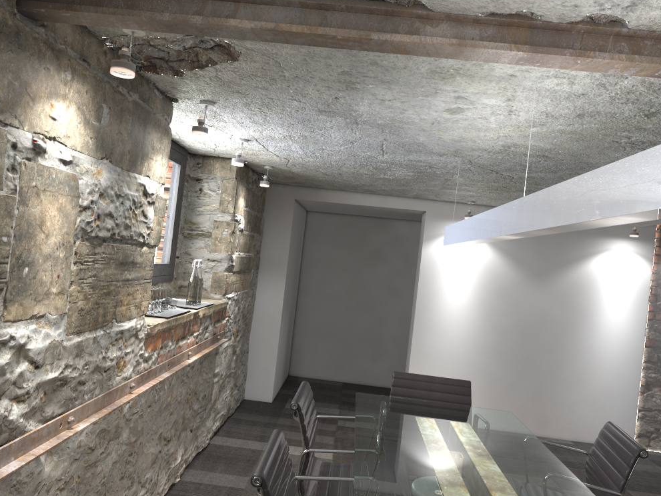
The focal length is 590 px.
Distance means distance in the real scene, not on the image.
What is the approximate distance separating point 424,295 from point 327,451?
337 centimetres

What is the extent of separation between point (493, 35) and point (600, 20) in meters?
0.26

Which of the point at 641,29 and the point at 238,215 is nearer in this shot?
the point at 641,29

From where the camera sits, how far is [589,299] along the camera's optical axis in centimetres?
568

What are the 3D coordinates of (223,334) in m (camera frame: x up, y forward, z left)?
(-0.64, 4.39, 0.80)

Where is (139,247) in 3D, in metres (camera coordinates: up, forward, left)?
(0.00, 2.61, 0.85)

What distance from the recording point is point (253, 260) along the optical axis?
5410mm

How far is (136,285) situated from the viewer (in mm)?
2627

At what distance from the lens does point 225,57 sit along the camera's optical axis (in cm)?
214

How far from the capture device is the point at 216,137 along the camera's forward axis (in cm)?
370

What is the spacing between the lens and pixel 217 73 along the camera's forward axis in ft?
7.61

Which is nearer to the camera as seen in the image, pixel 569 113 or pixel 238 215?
pixel 569 113

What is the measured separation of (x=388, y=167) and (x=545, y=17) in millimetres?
2630

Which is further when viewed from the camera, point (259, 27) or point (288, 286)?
point (288, 286)

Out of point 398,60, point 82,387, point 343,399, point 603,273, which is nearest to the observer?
point 398,60

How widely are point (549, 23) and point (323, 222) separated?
5.70 m

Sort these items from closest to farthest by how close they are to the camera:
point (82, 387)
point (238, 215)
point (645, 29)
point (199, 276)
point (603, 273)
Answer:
point (645, 29), point (82, 387), point (199, 276), point (238, 215), point (603, 273)

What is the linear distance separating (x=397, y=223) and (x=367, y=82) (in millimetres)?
4990

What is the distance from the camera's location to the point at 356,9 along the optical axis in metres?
1.56

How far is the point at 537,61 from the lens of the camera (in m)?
1.56

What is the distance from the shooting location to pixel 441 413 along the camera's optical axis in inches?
127

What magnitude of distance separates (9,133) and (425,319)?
4.62 meters

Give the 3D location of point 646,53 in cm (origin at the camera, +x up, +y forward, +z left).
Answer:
(50, 153, -82)
